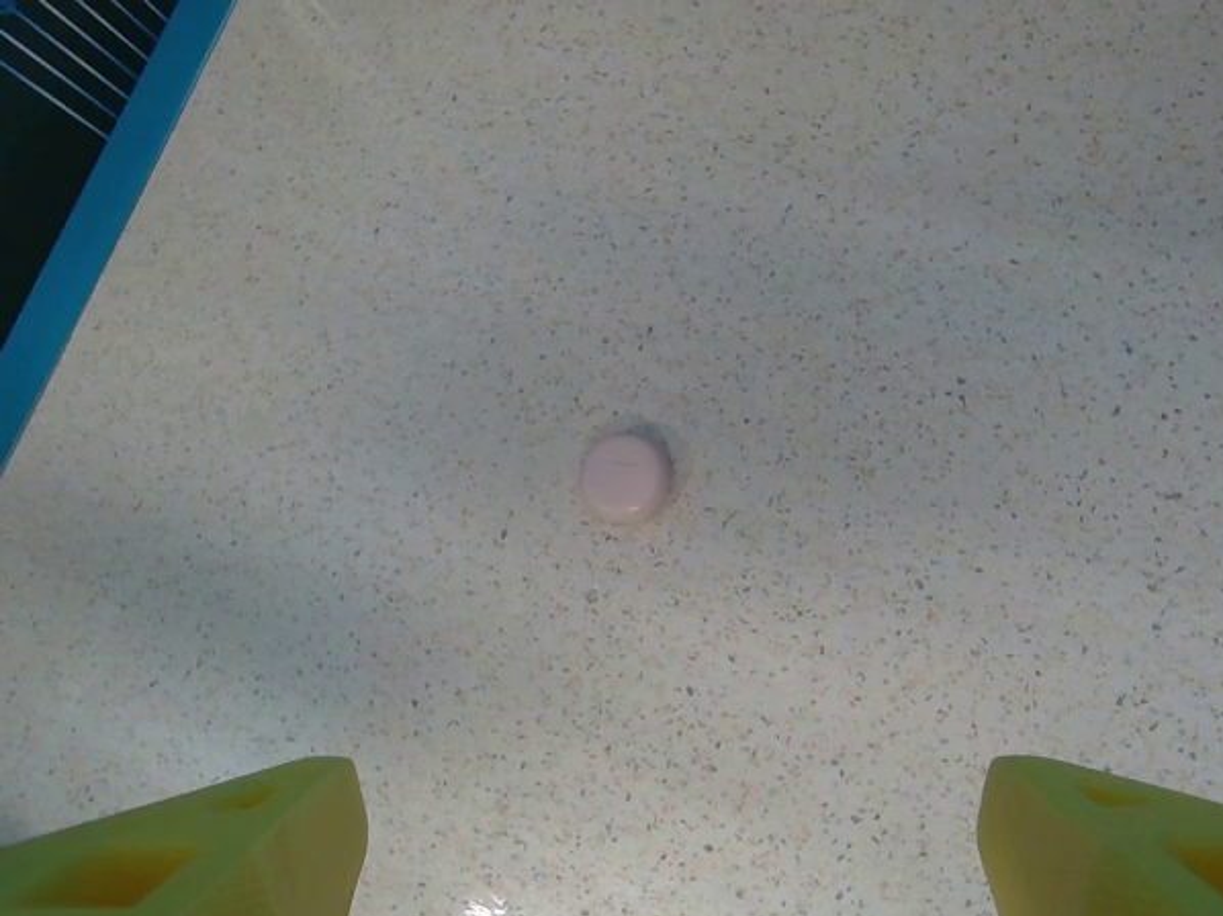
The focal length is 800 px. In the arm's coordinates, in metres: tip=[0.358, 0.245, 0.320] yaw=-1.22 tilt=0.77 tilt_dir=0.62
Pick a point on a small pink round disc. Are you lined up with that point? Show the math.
Small pink round disc: at (624, 469)
Where the gripper would land if lowered straight down: (829, 744)
Gap right in the image ≈ -0.096 m
Gap up in the image ≈ 0.137 m
Image right, in the arm's axes = (cos(yaw), sin(yaw)) = (cos(-1.22), sin(-1.22)) = (0.344, -0.939)
Image up, in the arm's axes = (-sin(yaw), cos(yaw)) = (0.939, 0.344)
Move = gap right × image right + gap up × image up = -0.096 × (0.344, -0.939) + 0.137 × (0.939, 0.344) = (0.096, 0.137) m
Target = tip + move = (0.358, 0.245) + (0.096, 0.137) = (0.454, 0.382) m
Length of the move = √(0.096² + 0.137²) = 0.167 m
Lined up (within 0.02 m)? 0.167 ≥ 0.02, so no
